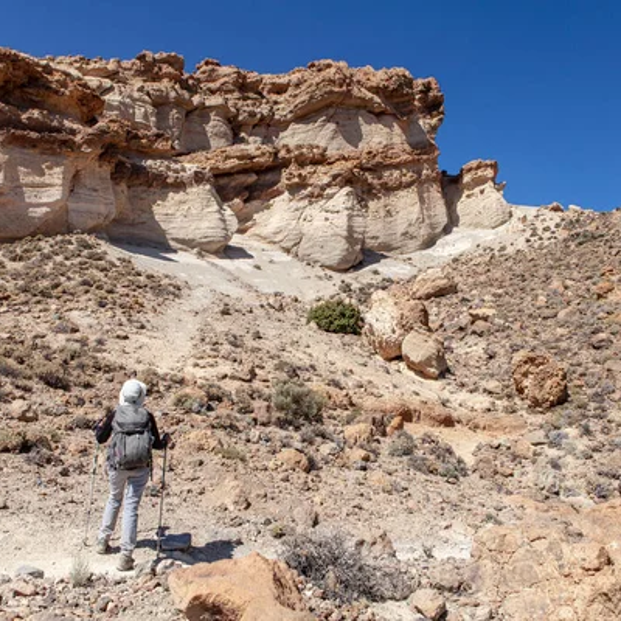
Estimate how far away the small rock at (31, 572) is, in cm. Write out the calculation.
Edge pixels: (16, 570), (44, 575)
Actual size: about 24.1 cm
Size in the image = sqrt((44 - 16)^2 + (575 - 570)^2) = 28 px
Focal length: about 560 px
Depth = focal length * actual size / size in the image = 560 * 24.1 / 28 = 482.0 cm
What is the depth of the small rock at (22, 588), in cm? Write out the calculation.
Edge pixels: (10, 587), (39, 591)
Actual size: about 22.9 cm
Size in the image = sqrt((39 - 10)^2 + (591 - 587)^2) = 29 px
Depth = focal length * actual size / size in the image = 560 * 22.9 / 29 = 442.2 cm
